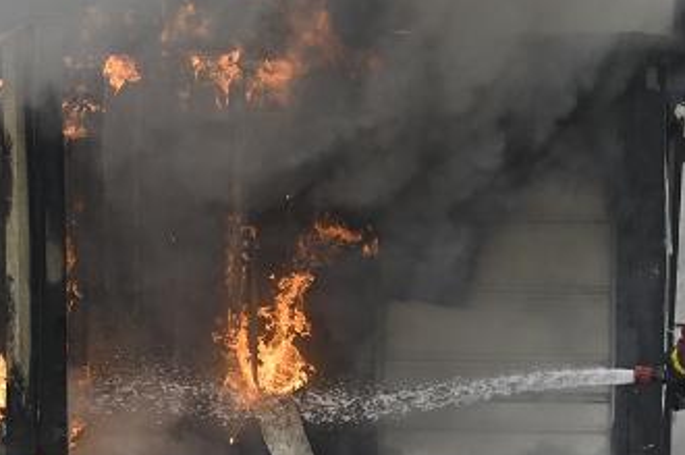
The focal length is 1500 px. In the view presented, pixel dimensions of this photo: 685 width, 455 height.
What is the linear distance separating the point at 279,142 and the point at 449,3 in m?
0.94

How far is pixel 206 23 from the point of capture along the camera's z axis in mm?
6155

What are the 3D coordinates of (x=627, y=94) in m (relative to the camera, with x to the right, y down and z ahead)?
(1.24, -0.58, 6.47)

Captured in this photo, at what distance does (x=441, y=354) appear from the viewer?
6.69 meters

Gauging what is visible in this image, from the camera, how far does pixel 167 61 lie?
6.27 m

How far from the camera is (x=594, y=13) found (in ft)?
20.7

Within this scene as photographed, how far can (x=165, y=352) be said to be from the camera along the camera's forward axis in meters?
6.52

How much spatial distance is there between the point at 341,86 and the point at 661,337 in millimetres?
1738

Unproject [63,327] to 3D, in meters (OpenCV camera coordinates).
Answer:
(-1.07, 0.38, 5.85)

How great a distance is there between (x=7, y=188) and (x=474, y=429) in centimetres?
228

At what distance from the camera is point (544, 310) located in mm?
6668

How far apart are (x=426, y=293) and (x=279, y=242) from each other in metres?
0.72

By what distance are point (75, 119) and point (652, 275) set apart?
2516 mm

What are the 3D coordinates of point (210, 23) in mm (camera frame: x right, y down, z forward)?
(-533, -826, 6154)

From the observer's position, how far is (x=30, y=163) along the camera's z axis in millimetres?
5808

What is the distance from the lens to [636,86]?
643 cm

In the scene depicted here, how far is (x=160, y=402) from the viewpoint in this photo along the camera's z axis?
648 cm

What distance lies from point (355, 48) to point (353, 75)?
5.3 inches
